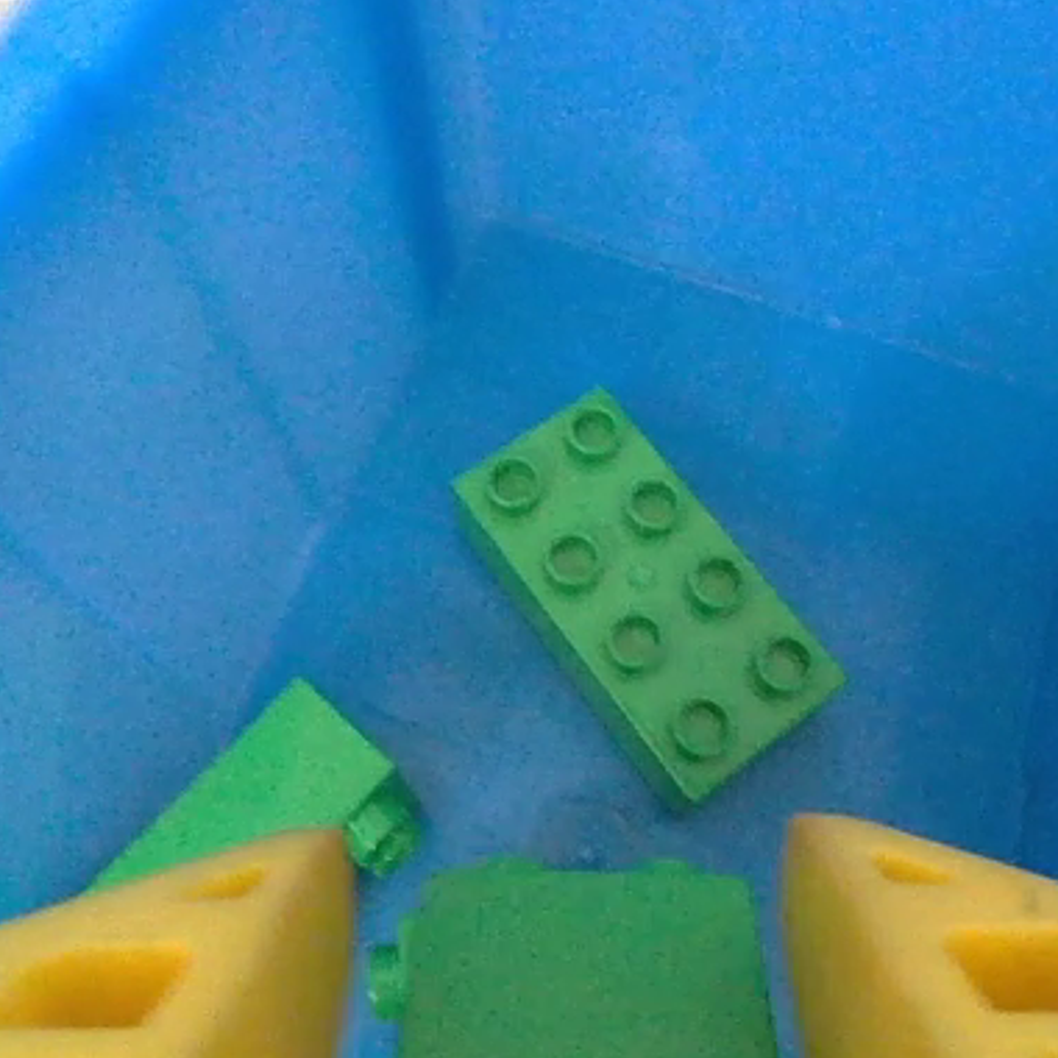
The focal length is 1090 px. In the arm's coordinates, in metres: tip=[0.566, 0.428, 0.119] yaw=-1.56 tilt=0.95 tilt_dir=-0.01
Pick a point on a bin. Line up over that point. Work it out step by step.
Bin: at (1, 491)
Going straight down, the gripper lands at: (570, 875)
Offset right in the image ≈ -0.056 m
Offset up in the image ≈ 0.037 m
Image right, in the arm's axes = (cos(yaw), sin(yaw)) = (cos(-1.56), sin(-1.56)) = (0.011, -1.000)
Image up, in the arm's axes = (-sin(yaw), cos(yaw)) = (1.000, 0.011)
Move = offset right × image right + offset up × image up = -0.056 × (0.011, -1.000) + 0.037 × (1.000, 0.011) = (0.036, 0.056) m
New position = tip + move = (0.566, 0.428) + (0.036, 0.056) = (0.602, 0.484) m
Length of the move = √(0.036² + 0.056²) = 0.067 m
Lined up already (within 0.02 m)? 0.067 ≥ 0.02, so no
